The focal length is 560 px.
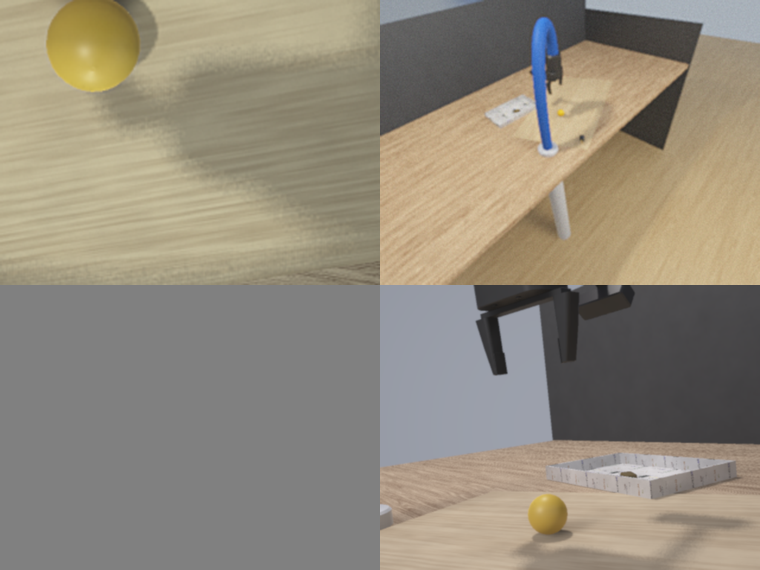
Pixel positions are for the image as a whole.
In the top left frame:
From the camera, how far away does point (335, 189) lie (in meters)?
0.337

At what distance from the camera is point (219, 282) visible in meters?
0.382

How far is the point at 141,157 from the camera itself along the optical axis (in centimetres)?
30.4

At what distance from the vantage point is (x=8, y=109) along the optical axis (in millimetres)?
273

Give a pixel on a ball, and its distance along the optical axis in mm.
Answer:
(93, 43), 215 mm

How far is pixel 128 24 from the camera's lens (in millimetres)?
225

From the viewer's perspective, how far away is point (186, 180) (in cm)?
31.8

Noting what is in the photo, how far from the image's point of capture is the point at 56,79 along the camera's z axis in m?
0.266

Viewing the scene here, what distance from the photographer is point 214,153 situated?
30.8cm
